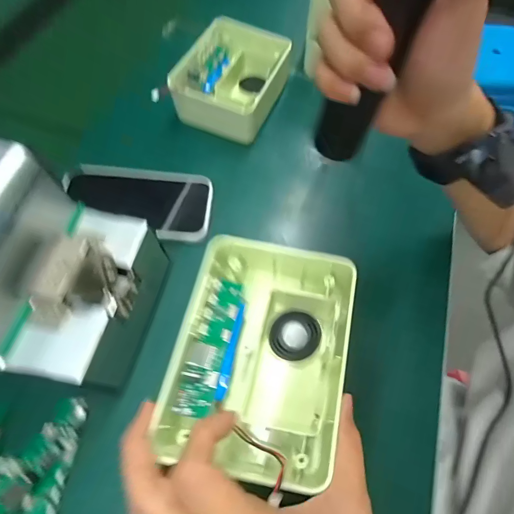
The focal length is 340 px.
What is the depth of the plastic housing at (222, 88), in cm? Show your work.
Endpoints: (247, 24), (207, 132)
True size ≈ 14.7 cm
Size in pixels = √((247 − 207)² + (132 − 24)²) = 115 px
Depth = focal length × true size / size in pixels = 340 × 14.7 / 115 = 43.5 cm
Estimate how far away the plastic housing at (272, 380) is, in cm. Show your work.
Endpoints: (290, 247), (236, 481)
True size ≈ 16.9 cm
Size in pixels = √((290 − 236)² + (481 − 247)²) = 240 px
Depth = focal length × true size / size in pixels = 340 × 16.9 / 240 = 23.9 cm
